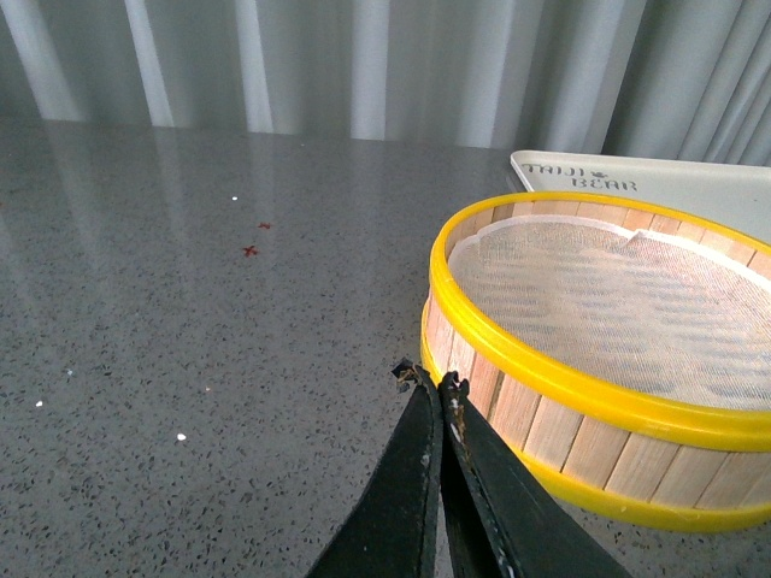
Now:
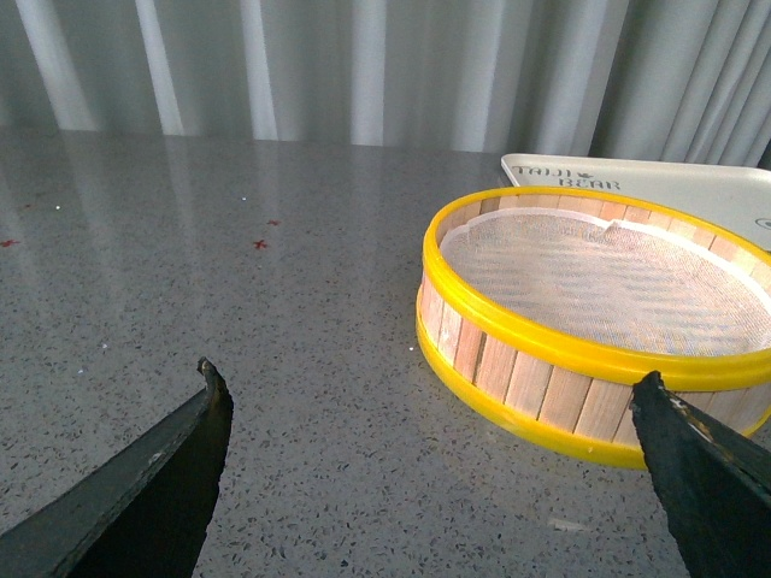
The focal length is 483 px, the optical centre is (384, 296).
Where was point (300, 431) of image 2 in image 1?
[288, 481]
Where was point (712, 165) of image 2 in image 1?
[733, 165]
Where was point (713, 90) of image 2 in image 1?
[737, 85]
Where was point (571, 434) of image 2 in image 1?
[601, 490]
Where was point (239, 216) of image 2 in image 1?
[228, 218]
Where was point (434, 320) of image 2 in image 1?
[442, 349]
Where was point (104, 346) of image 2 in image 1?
[69, 372]
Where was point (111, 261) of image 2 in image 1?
[85, 270]
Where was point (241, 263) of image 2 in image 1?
[228, 272]
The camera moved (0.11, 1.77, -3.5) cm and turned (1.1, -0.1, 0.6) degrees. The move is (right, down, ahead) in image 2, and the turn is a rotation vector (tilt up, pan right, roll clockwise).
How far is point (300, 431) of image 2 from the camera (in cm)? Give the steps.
Same point in image 1: (288, 481)
Lens distortion: small
Corrected for the turn = (288, 481) rotated by (-1.1, 0.1, -0.6) degrees = (290, 493)
Disparity in y = 493 - 431 = 62 px
Pixels from centre = 493 - 296 = 197 px
Depth = (focal length * move down - pixels from centre * move ahead) / disparity = (483 * 1.77 - 197 * (-3.5)) / 62 = (854.91 - (-689.5)) / 62 = 1544.41 / 62 = 24.9 cm
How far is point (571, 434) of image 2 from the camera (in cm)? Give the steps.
Same point in image 1: (601, 490)
Lens distortion: small
Corrected for the turn = (601, 490) rotated by (-1.1, 0.1, -0.6) degrees = (606, 499)
Disparity in y = 499 - 434 = 65 px
Pixels from centre = 499 - 296 = 203 px
Depth = (focal length * move down - pixels from centre * move ahead) / disparity = (483 * 1.77 - 203 * (-3.5)) / 65 = (854.91 - (-710.5)) / 65 = 1565.41 / 65 = 24.1 cm
